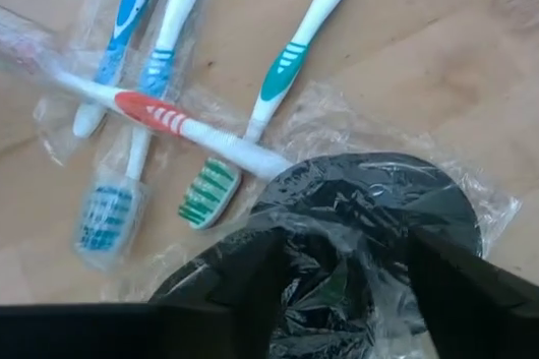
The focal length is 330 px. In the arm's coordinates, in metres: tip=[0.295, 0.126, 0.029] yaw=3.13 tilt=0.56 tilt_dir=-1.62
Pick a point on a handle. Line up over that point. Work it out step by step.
Handle: pixel (158, 69)
Where the gripper would land: (337, 239)
Error right in the image ~ -0.083 m
Error up in the image ~ 0.080 m
Image right, in the arm's axes = (cos(yaw), sin(yaw)) = (cos(3.13), sin(3.13)) = (-1.000, 0.012)
Image up, in the arm's axes = (-sin(yaw), cos(yaw)) = (-0.012, -1.000)
Move = error right * image right + error up * image up = -0.083 * (-1.000, 0.012) + 0.080 * (-0.012, -1.000) = (0.082, -0.081) m
Goal = tip + move = (0.295, 0.126) + (0.082, -0.081) = (0.377, 0.045) m
Distance to move = sqrt(0.082**2 + (-0.081)**2) = 0.115 m
Lined up to begin with (within 0.02 m)? 0.115 >= 0.02, so no
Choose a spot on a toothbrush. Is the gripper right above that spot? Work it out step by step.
Toothbrush: pixel (212, 190)
Where the gripper would land: (337, 239)
Error right in the image ~ -0.053 m
Error up in the image ~ 0.021 m
Image right, in the arm's axes = (cos(yaw), sin(yaw)) = (cos(3.13), sin(3.13)) = (-1.000, 0.012)
Image up, in the arm's axes = (-sin(yaw), cos(yaw)) = (-0.012, -1.000)
Move = error right * image right + error up * image up = -0.053 * (-1.000, 0.012) + 0.021 * (-0.012, -1.000) = (0.053, -0.022) m
Goal = tip + move = (0.295, 0.126) + (0.053, -0.022) = (0.348, 0.104) m
Distance to move = sqrt(0.053**2 + (-0.022)**2) = 0.057 m
Lined up (within 0.02 m)? 0.057 >= 0.02, so no
